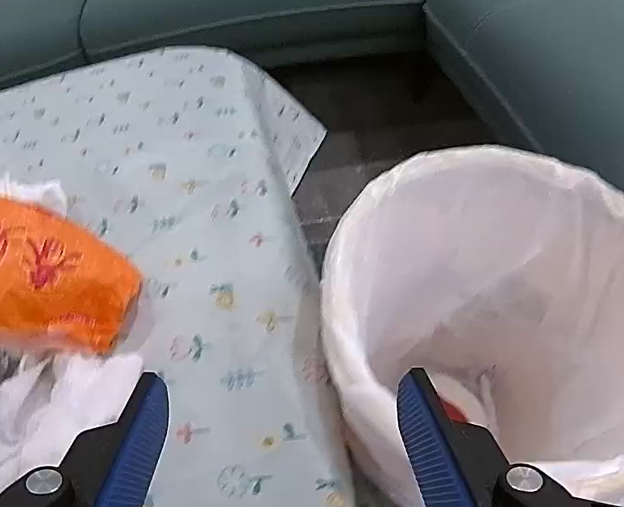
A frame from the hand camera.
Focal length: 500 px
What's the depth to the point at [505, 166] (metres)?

0.335

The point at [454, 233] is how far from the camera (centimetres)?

37.6

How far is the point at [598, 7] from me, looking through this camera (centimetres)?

66.5

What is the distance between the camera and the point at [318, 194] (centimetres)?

97.1

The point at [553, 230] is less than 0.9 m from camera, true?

yes

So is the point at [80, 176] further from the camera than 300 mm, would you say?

yes

